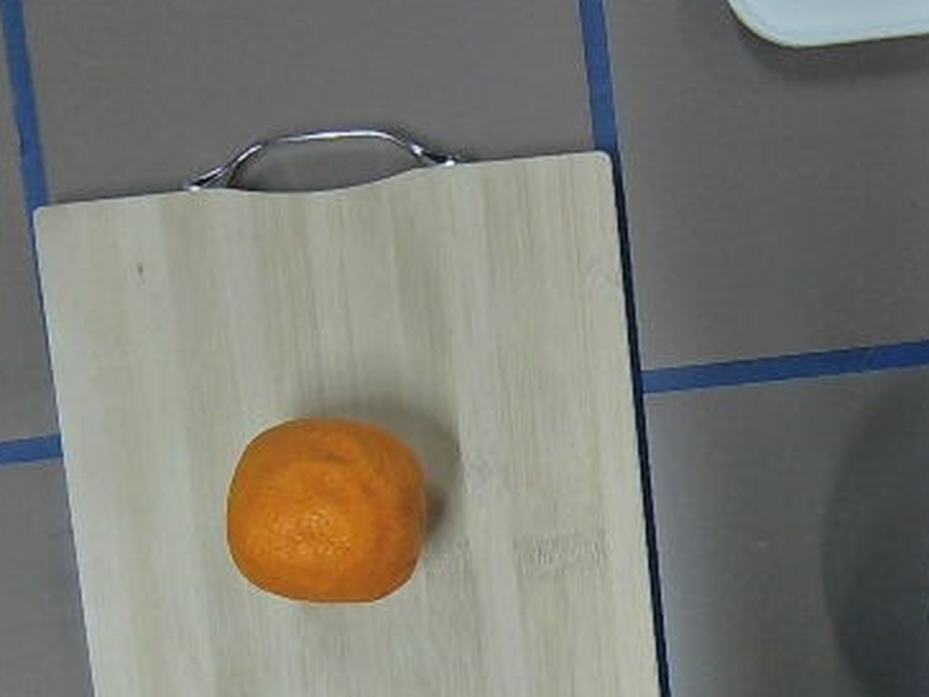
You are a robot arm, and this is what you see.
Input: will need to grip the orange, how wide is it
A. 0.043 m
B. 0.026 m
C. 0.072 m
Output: C. 0.072 m
